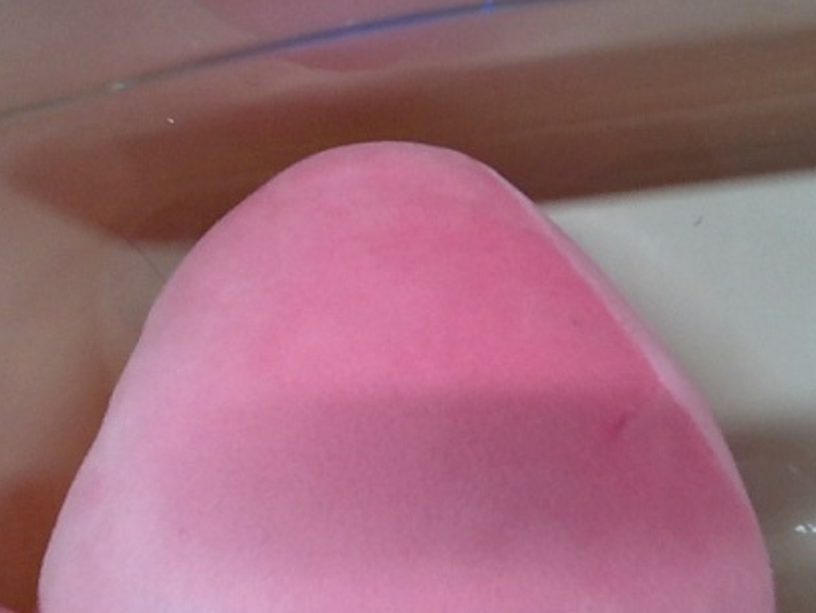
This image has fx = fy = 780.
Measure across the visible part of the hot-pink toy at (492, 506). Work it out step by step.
Physical size: about 14.0 cm
Endpoints: (65, 506), (748, 506)
Apparent size = 748 - 65 = 683 px
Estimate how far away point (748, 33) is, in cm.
22.7
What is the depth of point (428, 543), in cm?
14.0
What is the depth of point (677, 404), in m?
0.160
